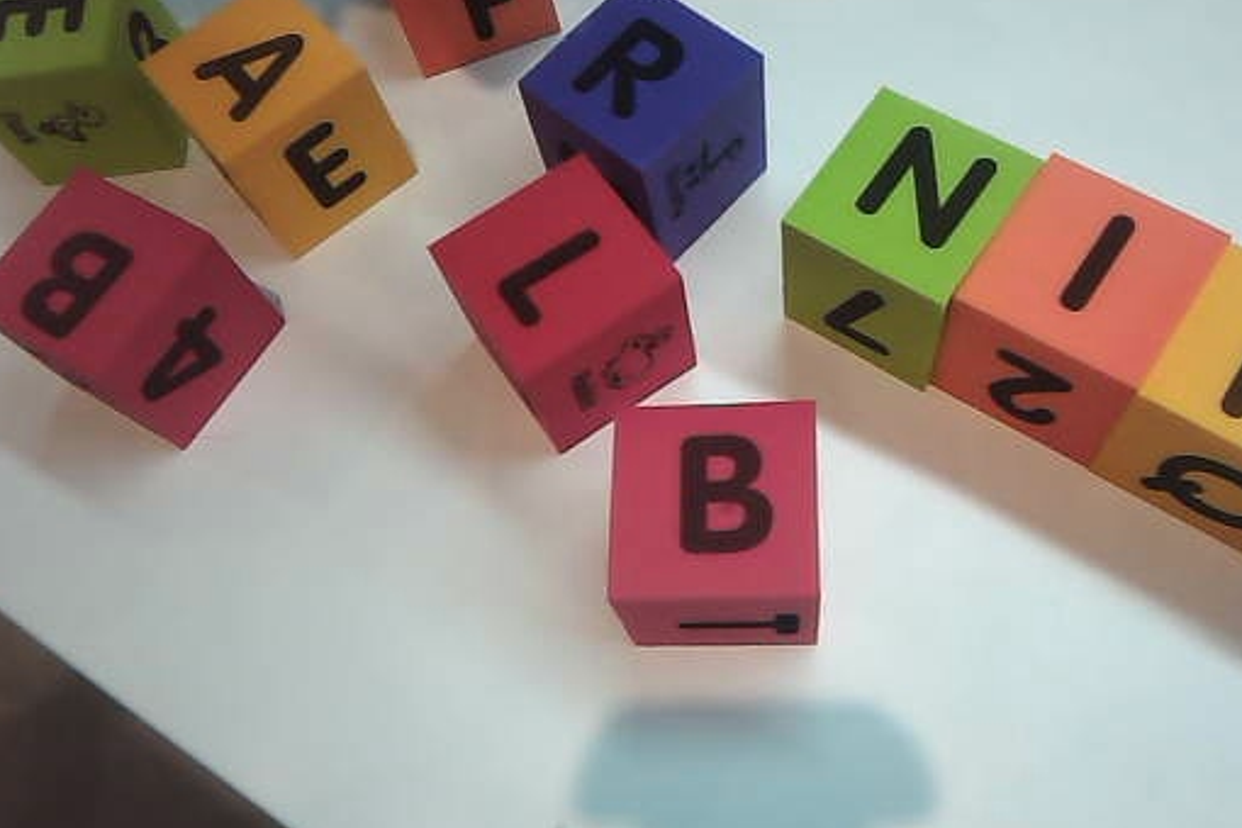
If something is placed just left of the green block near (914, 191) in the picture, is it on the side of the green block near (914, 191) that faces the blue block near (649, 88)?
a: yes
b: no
a
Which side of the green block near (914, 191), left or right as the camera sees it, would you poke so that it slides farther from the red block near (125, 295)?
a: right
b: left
b
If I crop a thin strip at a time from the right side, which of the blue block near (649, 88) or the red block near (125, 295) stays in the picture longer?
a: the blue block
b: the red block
b
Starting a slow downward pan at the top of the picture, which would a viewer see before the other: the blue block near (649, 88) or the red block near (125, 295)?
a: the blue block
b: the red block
a
